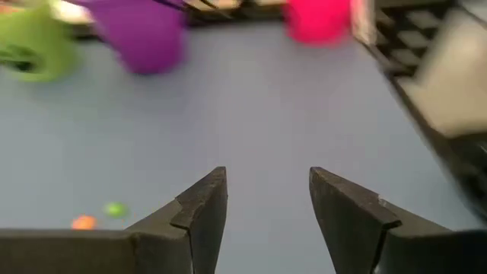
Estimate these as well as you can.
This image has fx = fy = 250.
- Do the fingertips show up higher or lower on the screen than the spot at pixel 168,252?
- In the frame, the fingertips appear higher than the spot at pixel 168,252.
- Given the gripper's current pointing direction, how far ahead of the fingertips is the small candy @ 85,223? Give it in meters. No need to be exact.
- Around 0.10 meters forward.
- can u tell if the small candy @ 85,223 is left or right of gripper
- Easy: left.
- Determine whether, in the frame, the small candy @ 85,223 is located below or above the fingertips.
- In the frame, the small candy @ 85,223 is below the fingertips.
